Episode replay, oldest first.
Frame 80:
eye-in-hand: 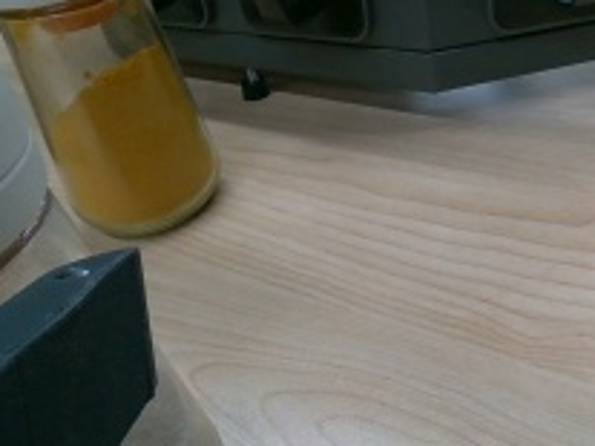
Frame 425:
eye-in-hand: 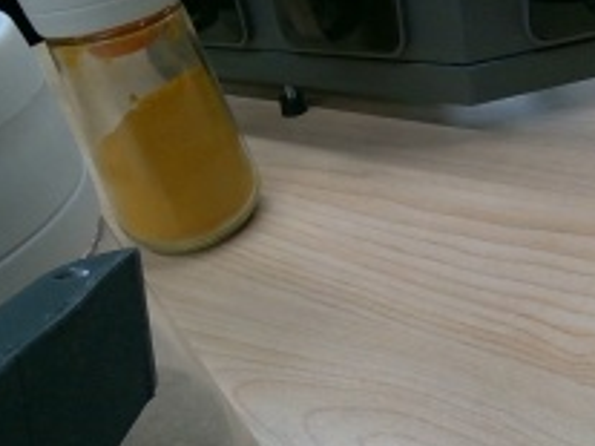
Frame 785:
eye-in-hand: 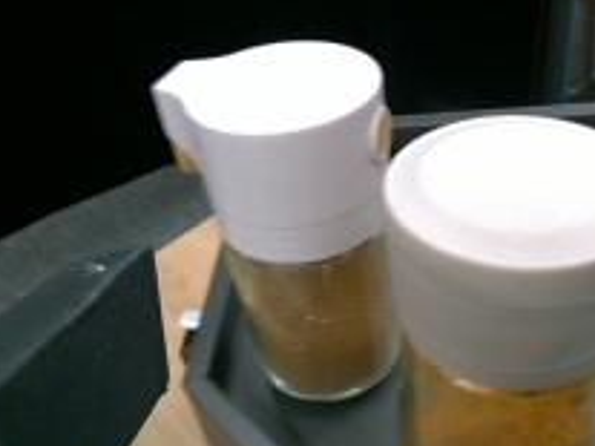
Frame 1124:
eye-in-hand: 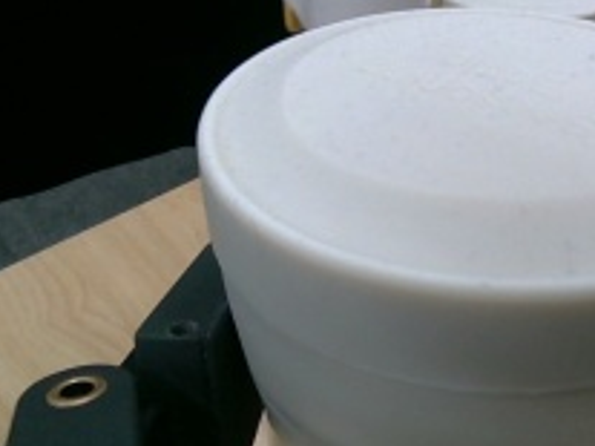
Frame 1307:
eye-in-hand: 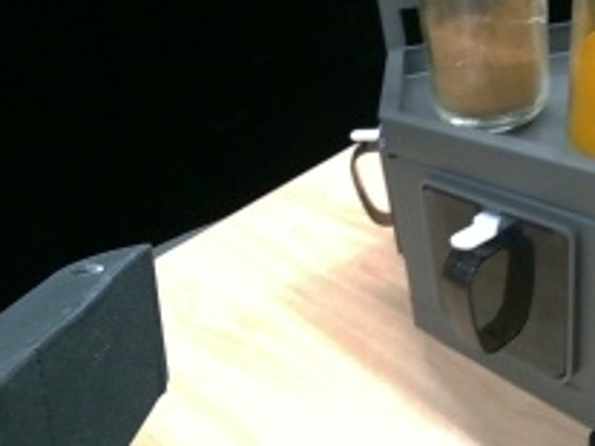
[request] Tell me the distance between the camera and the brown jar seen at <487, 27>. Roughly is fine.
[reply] Roughly 10 inches.
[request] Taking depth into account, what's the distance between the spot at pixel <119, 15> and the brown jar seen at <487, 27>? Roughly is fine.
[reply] Roughly 39 inches.
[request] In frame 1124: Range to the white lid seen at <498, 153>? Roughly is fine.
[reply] Roughly 2 inches.
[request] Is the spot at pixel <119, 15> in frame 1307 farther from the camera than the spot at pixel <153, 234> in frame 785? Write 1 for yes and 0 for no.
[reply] 0
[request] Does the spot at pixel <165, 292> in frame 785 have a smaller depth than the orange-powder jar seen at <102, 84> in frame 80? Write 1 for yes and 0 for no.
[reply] 0
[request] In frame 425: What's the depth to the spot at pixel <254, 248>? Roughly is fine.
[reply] Roughly 9 inches.
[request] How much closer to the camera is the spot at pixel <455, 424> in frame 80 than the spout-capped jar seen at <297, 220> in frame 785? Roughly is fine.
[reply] 2 inches.
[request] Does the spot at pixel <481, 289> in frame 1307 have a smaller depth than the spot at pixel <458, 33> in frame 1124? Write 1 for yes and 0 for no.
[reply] 0
